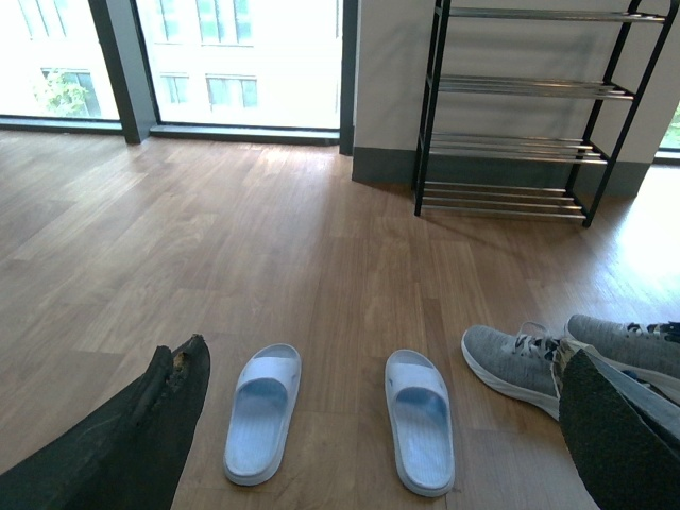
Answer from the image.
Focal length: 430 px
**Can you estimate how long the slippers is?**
23.5 centimeters

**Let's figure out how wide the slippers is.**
9.2 centimeters

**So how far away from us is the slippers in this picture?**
64.6 centimeters

